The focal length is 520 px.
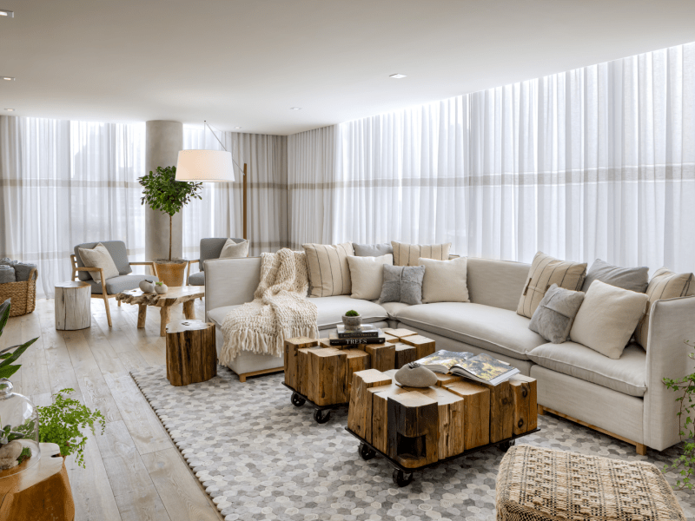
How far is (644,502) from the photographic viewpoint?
5.22ft

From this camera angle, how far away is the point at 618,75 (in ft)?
12.6

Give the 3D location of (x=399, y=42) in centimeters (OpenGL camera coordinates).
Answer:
(35, 149, -353)

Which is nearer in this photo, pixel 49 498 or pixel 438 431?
pixel 49 498

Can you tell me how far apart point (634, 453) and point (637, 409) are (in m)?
0.25

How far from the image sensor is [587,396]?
293 centimetres

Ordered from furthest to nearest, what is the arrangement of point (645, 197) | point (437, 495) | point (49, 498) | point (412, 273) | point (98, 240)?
point (98, 240)
point (412, 273)
point (645, 197)
point (437, 495)
point (49, 498)

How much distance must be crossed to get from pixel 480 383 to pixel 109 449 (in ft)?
6.47

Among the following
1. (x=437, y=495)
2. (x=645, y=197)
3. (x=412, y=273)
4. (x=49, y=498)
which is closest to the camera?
(x=49, y=498)

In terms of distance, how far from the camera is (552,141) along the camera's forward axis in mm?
4348

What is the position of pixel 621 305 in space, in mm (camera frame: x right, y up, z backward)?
(1579, -258, -2984)

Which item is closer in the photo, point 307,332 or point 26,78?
point 307,332

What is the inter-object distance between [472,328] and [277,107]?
11.9 feet

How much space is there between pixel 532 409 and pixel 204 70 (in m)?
3.62

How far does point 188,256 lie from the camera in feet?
26.4

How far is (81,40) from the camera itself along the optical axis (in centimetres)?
357

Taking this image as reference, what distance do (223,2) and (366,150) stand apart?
13.2 ft

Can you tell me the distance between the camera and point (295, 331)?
388 centimetres

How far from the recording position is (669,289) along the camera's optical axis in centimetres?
294

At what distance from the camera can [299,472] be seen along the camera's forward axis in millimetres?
2504

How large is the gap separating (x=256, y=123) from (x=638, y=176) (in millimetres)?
5005

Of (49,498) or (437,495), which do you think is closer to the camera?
(49,498)

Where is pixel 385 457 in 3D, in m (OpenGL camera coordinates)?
(0.18, -0.92, -2.41)
